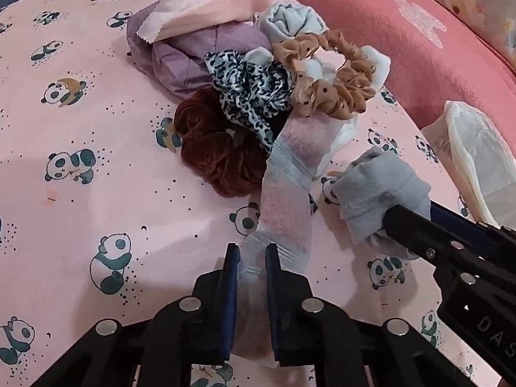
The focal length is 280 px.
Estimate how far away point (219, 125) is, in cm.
15.7
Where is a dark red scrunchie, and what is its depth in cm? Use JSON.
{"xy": [234, 170], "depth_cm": 15.3}
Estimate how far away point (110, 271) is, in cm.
12.4
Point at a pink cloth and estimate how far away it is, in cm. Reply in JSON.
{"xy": [441, 63], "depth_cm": 34.2}
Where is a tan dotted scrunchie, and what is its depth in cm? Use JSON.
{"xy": [341, 97], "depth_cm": 14.7}
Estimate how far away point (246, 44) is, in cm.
18.4
